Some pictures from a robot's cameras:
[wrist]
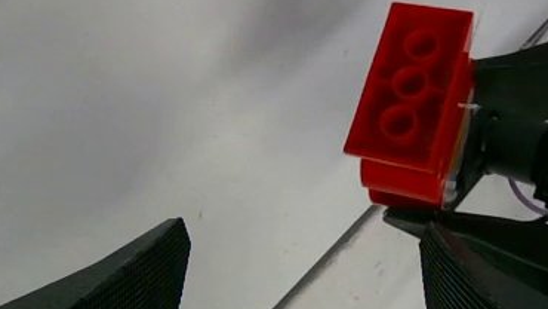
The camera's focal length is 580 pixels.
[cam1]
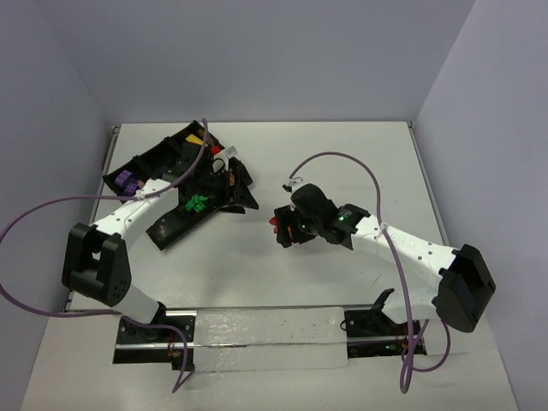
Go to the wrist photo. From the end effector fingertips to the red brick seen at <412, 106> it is 0.075 meters.
